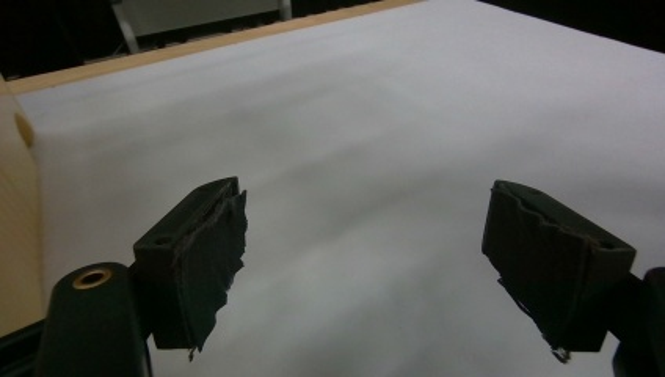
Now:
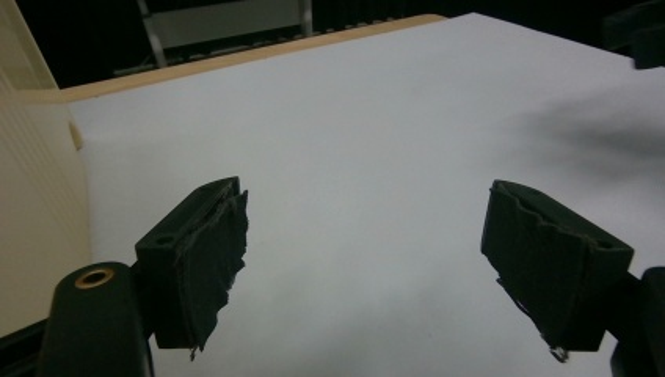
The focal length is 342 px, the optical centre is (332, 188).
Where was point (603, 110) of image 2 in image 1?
[584, 92]
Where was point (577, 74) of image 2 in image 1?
[559, 56]
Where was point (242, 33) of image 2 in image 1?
[219, 20]
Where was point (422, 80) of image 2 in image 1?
[402, 64]
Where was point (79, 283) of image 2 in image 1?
on the gripper
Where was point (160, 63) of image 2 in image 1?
[133, 51]
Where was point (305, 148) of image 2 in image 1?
[278, 137]
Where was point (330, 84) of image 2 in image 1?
[305, 69]
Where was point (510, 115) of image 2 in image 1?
[491, 98]
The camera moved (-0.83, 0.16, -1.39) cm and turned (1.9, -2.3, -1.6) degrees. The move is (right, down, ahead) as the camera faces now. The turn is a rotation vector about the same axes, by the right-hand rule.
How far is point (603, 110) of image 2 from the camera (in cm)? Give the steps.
Match in image 1: (584, 92)
Lens distortion: small
Corrected for the turn = (584, 92) rotated by (-1.9, 2.3, 1.6) degrees = (606, 109)
Shift in x = 606 - 603 = 3 px, too small to triangulate
Depth ≈ 34.0 cm
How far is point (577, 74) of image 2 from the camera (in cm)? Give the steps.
Match in image 1: (559, 56)
Lens distortion: small
Corrected for the turn = (559, 56) rotated by (-1.9, 2.3, 1.6) degrees = (580, 72)
Shift in x = 580 - 577 = 3 px, too small to triangulate
Depth ≈ 40.6 cm
